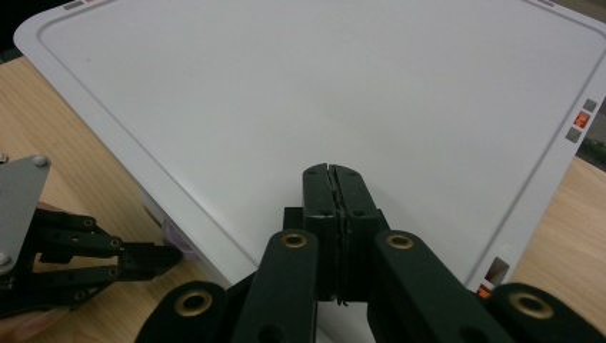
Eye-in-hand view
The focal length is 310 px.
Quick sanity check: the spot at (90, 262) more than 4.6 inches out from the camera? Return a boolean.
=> True
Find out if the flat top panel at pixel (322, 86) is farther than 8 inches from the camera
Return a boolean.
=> False
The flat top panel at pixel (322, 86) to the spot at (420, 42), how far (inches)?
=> 2.7 inches.
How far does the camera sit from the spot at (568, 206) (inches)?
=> 12.5 inches.
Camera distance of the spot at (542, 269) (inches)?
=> 11.0 inches.
